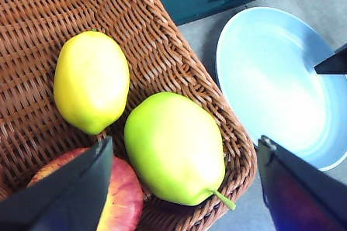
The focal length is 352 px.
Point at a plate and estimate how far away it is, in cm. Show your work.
Pixel: (286, 85)
Edge pixels: (240, 12), (336, 165)
Size in the image = sqrt((336 - 240)^2 + (165 - 12)^2) = 181 px
Real size: about 20.0 cm
Distance from the camera = focal length * real size / size in the image = 352 * 20.0 / 181 = 38.9 cm
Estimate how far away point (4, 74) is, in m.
0.276
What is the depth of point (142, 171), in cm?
24.5
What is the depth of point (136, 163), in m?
0.249
